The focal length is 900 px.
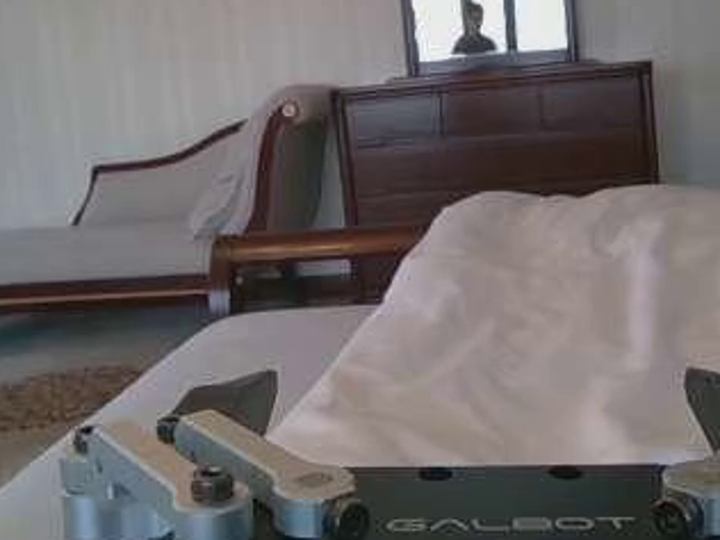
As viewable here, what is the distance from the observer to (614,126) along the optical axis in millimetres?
3113

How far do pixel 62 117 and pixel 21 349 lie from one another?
1.100 m

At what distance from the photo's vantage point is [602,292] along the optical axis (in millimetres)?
936

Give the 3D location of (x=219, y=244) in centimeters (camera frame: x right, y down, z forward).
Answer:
(-28.7, -5.6, 189.7)

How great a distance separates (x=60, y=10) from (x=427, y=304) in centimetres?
349.1

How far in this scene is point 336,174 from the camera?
3599 millimetres

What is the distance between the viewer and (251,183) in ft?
10.313

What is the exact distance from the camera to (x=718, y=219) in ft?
4.020

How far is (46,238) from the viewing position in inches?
143.43

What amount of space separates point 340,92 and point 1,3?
1719 millimetres

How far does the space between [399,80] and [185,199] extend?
1041 mm

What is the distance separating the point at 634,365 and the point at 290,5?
3264mm

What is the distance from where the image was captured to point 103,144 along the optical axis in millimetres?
4004

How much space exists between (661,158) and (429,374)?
3133 mm

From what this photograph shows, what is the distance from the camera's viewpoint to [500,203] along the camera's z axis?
1603 millimetres

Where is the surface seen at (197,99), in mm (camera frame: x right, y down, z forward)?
(-696, -741, 3883)

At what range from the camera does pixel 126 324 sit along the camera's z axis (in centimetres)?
368.7

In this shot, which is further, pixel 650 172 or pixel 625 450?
pixel 650 172

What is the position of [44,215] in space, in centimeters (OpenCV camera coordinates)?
(-140.0, -25.3, 412.2)
